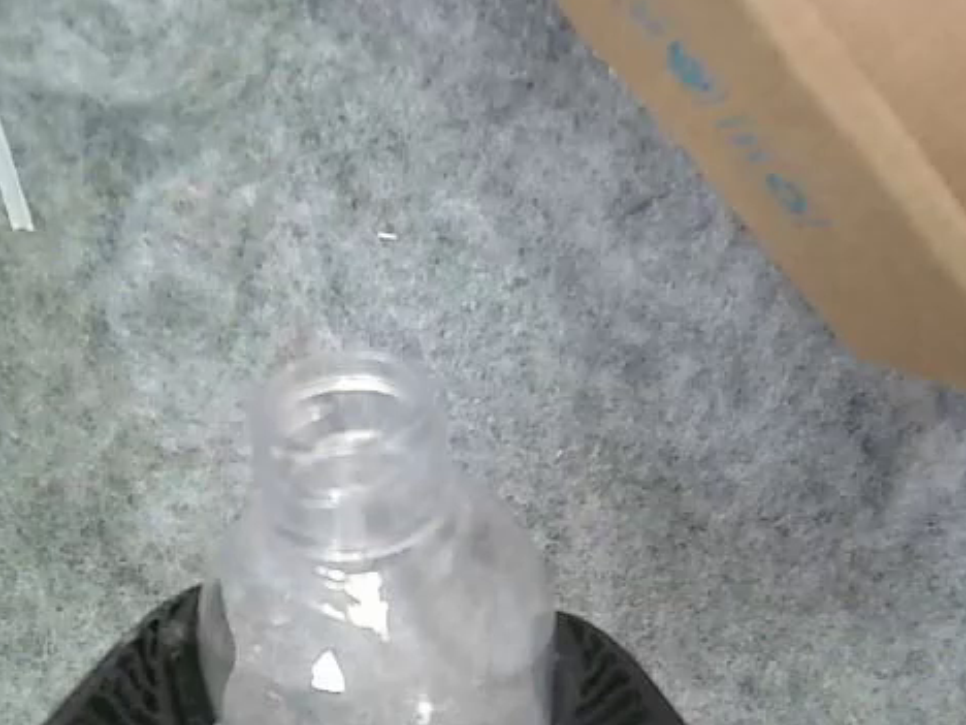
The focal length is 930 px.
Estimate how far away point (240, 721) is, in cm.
12.8
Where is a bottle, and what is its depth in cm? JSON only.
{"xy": [378, 618], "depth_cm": 12.9}
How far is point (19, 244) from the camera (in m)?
0.16
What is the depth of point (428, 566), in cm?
13.4
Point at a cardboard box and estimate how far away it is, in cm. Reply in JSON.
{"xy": [870, 118], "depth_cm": 11.5}
